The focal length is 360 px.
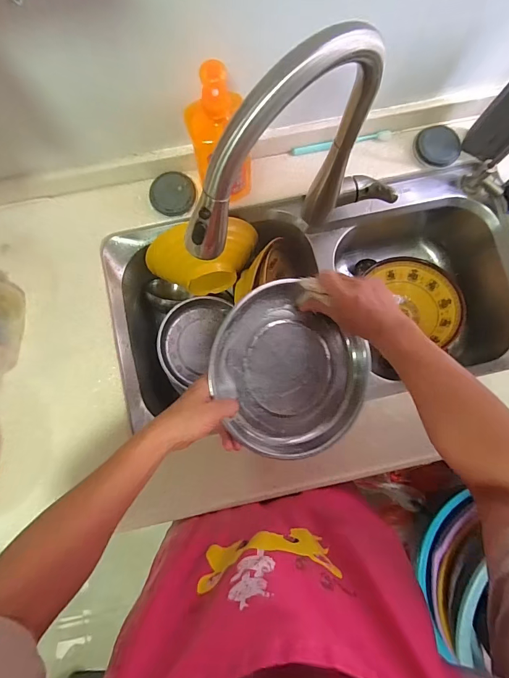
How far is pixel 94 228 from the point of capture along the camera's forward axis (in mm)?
664

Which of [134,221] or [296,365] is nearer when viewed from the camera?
[296,365]

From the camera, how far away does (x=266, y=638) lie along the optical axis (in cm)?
21.4

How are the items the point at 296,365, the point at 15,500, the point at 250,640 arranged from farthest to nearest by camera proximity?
the point at 15,500
the point at 296,365
the point at 250,640

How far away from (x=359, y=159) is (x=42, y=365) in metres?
0.691

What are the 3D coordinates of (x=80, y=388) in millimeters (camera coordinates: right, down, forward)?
(-303, 86, 628)

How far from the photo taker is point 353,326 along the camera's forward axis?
52.0 cm

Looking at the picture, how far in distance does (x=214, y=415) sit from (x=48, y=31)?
517mm

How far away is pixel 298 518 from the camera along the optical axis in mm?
490

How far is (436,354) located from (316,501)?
11.20 inches

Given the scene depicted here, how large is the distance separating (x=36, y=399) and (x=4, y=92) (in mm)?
459

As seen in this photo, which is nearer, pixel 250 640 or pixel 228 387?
pixel 250 640

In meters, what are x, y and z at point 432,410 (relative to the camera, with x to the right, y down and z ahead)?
(0.207, 0.083, 0.419)

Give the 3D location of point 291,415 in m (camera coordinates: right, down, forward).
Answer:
(0.056, 0.114, 0.535)

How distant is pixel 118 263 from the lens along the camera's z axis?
687 millimetres

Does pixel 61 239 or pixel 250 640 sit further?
pixel 61 239

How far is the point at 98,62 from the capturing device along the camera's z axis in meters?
0.506

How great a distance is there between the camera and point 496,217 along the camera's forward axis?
26.93 inches

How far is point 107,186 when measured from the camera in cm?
66.1

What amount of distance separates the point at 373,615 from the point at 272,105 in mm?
410

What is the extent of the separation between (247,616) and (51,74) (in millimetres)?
646

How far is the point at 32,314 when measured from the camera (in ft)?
2.116

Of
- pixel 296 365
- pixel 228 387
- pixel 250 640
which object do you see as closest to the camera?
pixel 250 640
